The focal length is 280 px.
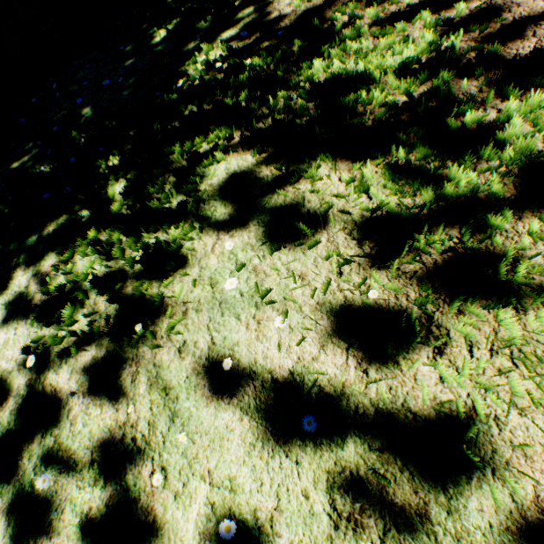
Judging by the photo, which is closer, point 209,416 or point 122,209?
point 209,416

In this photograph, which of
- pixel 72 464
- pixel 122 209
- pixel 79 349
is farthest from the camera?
pixel 122 209

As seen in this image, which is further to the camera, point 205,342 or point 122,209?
point 122,209

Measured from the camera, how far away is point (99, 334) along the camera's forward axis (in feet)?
6.71

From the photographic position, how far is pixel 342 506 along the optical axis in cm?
127

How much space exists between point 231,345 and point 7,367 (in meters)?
1.97

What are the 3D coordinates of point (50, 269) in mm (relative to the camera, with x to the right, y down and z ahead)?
(-2049, -20, 2615)

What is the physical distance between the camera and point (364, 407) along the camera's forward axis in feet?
4.57

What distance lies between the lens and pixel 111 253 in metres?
2.39

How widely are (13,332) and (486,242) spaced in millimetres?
3543

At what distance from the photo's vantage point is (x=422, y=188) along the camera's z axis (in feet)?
5.64

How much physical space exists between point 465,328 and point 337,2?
11.8ft

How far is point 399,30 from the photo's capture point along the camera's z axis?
2.52 meters

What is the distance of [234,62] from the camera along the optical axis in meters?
3.08

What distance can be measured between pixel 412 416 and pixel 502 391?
0.41m

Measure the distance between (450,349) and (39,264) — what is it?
343 centimetres

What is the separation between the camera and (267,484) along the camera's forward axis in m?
1.37

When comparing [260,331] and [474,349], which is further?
[260,331]

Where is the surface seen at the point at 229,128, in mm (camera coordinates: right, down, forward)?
(-380, -1281, 2521)

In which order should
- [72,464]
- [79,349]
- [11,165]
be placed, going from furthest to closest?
[11,165], [79,349], [72,464]

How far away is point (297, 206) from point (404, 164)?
28.9 inches

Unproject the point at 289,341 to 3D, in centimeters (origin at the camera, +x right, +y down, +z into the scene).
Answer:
(10, 40, 162)

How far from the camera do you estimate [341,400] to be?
1430 mm
